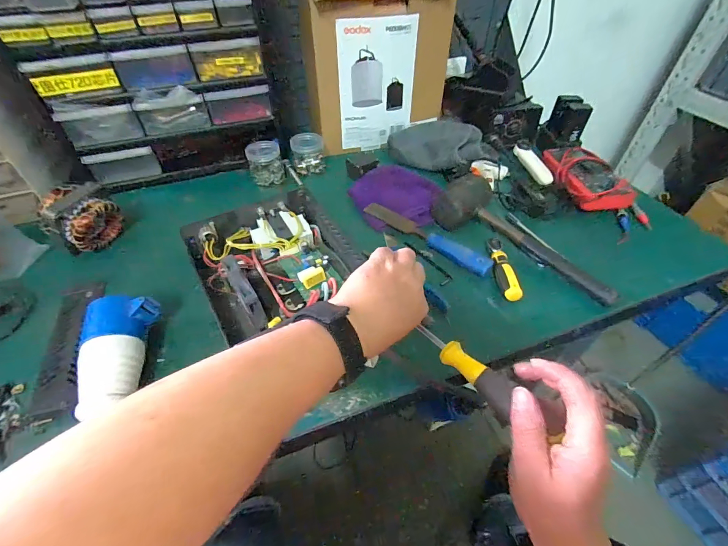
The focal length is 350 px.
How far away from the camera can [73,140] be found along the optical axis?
58.1cm

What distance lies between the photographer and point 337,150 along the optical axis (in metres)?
0.753

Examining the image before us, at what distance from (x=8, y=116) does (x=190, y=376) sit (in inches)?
25.61

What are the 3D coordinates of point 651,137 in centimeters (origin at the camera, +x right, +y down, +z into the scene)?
(108.8, -51.3, 130.7)

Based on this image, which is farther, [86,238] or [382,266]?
[86,238]

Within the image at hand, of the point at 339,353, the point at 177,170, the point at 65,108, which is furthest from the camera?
the point at 177,170

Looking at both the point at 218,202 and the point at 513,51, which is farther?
the point at 513,51

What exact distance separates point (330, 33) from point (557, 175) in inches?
18.96

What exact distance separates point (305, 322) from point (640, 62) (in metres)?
1.716

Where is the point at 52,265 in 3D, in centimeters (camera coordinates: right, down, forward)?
(-46.4, -1.1, 51.4)

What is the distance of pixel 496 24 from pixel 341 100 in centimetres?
50.3

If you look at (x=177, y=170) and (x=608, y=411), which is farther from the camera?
(x=608, y=411)

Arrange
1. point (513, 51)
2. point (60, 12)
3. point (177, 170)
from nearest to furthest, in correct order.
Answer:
point (60, 12), point (177, 170), point (513, 51)

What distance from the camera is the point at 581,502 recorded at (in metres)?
0.223

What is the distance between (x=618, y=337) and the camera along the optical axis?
4.566 feet

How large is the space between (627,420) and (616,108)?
1211 mm

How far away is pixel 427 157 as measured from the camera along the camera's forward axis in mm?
720

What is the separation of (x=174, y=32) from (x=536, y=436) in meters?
0.711

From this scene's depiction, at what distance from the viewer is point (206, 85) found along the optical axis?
1.988 ft

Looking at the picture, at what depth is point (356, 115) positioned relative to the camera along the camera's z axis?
0.709m

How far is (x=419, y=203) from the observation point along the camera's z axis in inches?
23.75

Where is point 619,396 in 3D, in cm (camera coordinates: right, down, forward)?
(86.2, 41.9, 116.8)

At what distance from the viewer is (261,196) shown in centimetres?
66.1
